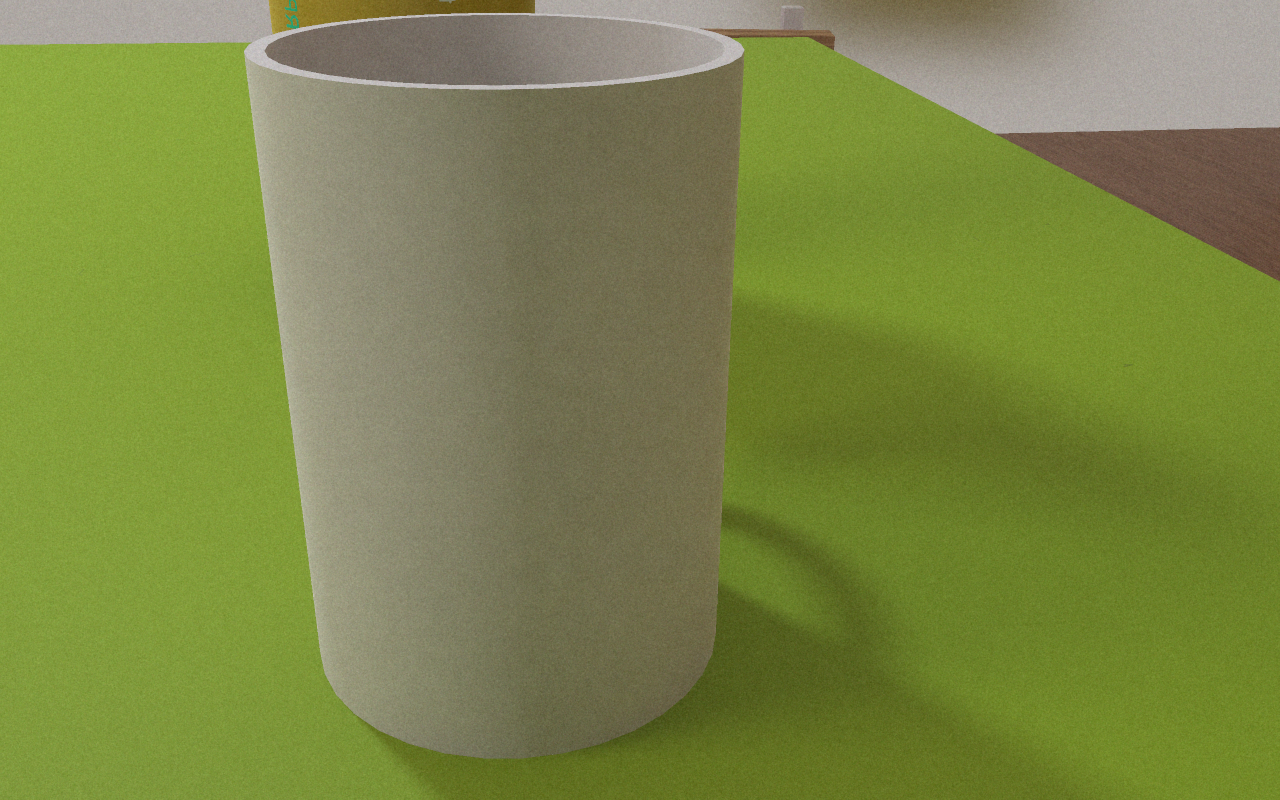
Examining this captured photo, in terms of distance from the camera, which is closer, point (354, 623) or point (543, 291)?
point (543, 291)

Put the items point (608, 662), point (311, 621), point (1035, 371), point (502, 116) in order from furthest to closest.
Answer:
point (1035, 371)
point (311, 621)
point (608, 662)
point (502, 116)

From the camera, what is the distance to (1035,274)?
17.23 inches

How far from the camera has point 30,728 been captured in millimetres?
207

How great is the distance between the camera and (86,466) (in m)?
0.294

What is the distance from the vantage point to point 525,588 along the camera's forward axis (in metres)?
0.187

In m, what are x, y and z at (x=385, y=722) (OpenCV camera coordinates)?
(-0.045, 0.057, 0.206)

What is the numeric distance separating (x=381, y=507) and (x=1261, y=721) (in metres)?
0.162

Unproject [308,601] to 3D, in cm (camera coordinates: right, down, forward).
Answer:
(-6.9, 4.2, 24.3)

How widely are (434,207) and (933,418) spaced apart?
20.0 centimetres

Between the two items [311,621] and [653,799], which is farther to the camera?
[311,621]

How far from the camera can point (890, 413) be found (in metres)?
0.328

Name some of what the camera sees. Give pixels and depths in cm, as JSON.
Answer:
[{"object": "mug", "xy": [505, 361], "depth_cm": 17.0}]

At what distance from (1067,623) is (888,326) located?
6.47 inches

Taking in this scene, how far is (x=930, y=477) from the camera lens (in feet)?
0.966

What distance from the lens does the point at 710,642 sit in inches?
8.87

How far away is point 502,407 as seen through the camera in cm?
17.3

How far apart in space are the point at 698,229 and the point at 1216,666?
0.138 m
